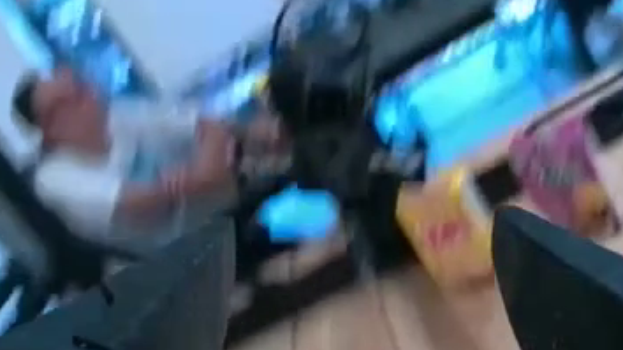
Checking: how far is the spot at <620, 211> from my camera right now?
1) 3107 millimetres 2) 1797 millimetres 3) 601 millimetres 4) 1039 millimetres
3) 601 millimetres
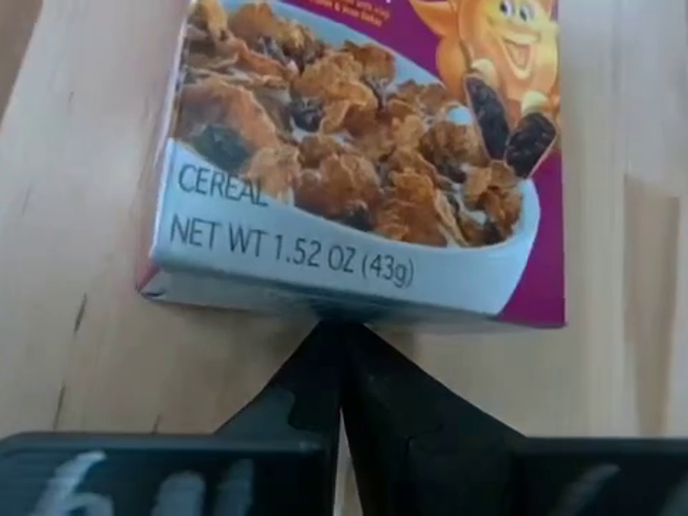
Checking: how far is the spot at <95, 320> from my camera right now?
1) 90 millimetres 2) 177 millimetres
1) 90 millimetres
